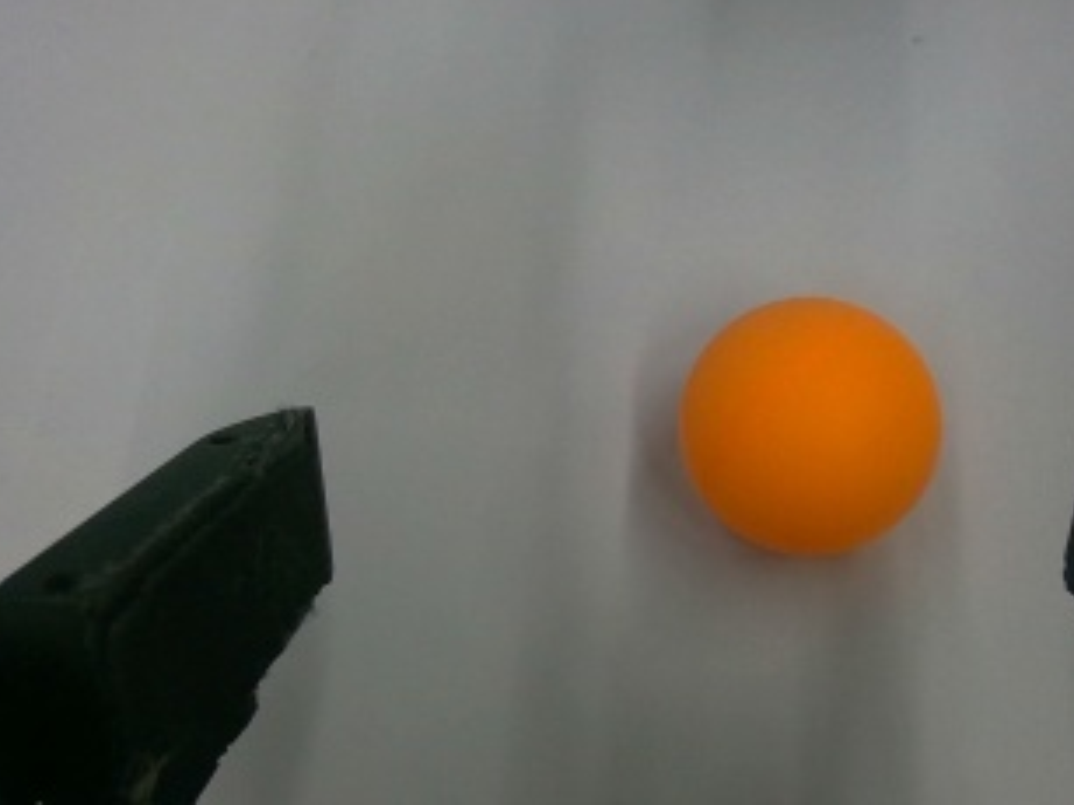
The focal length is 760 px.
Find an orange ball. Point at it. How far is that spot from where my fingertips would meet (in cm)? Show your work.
Where the fingertips would meet: pixel (694, 435), depth ≈ 11.4 cm
Orange ball: pixel (813, 425), depth ≈ 10.7 cm
Ahead = object depth − fingertip depth = 10.7 − 11.4 = -0.7 cm
Right of the fingertips ≈ 1.6 cm
Down from the fingertips ≈ -0.2 cm
Total distance = √(ahead² + right² + down²) = √((-0.7)² + 1.6² + (-0.2)²) = 1.8 cm
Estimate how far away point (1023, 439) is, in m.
0.14
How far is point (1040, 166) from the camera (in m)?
0.15
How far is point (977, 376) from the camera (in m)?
0.14
